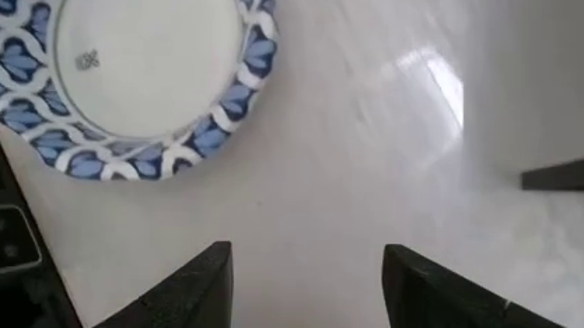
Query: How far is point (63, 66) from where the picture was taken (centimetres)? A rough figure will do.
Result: It's 34 cm away.
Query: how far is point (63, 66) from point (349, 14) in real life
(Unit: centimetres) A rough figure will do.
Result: It comes to 22 cm.
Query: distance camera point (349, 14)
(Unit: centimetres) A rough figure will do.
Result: Somewhere near 32 cm.
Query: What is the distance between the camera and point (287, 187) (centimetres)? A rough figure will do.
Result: 31 cm, roughly.
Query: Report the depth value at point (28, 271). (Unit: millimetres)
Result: Its depth is about 314 mm.
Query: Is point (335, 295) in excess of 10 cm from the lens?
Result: Yes
